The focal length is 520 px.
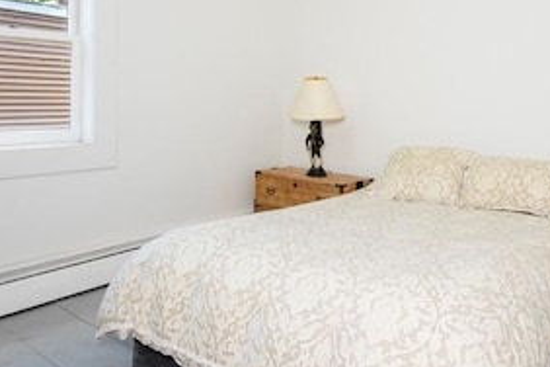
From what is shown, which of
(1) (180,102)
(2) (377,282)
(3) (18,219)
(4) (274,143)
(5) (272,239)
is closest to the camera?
(2) (377,282)

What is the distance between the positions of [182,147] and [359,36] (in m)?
1.60

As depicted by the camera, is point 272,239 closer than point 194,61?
Yes

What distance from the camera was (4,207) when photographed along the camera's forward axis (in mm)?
3133

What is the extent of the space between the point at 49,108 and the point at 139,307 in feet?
5.40

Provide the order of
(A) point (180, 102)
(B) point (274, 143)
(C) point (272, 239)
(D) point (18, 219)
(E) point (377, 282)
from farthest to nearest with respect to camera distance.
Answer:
1. (B) point (274, 143)
2. (A) point (180, 102)
3. (D) point (18, 219)
4. (C) point (272, 239)
5. (E) point (377, 282)

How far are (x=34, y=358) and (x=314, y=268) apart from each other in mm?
1546

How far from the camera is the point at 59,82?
337cm

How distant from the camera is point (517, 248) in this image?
6.75ft

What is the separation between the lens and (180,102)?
12.4 ft

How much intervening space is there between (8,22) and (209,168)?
160cm

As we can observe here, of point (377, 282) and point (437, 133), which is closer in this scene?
point (377, 282)

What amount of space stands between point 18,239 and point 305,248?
1.88 metres

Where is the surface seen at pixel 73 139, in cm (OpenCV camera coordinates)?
(-122, -31, 345)

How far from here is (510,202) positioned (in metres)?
2.73

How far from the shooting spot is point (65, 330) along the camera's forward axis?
2991 mm

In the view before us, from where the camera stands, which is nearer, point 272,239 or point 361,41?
point 272,239

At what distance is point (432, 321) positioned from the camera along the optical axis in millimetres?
1513

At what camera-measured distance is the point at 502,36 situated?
3113mm

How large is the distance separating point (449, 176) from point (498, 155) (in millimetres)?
487

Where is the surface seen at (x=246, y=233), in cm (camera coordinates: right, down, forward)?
(-10, 19, 229)

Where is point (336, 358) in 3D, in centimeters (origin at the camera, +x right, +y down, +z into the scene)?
(20, 51, 164)

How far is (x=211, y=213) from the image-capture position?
409 centimetres
